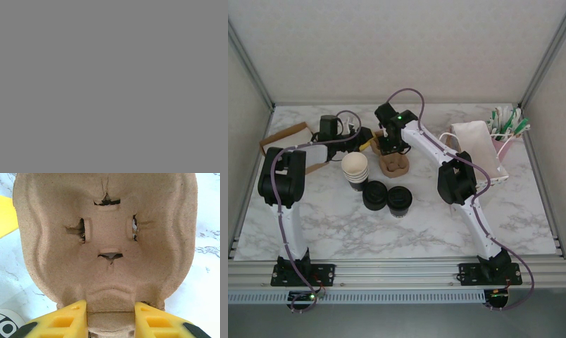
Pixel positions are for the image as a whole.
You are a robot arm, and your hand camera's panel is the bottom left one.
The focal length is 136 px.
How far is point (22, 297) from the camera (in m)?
0.167
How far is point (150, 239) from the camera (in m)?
0.098
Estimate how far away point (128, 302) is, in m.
0.084
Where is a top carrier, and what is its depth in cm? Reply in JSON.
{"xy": [107, 241], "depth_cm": 12.0}
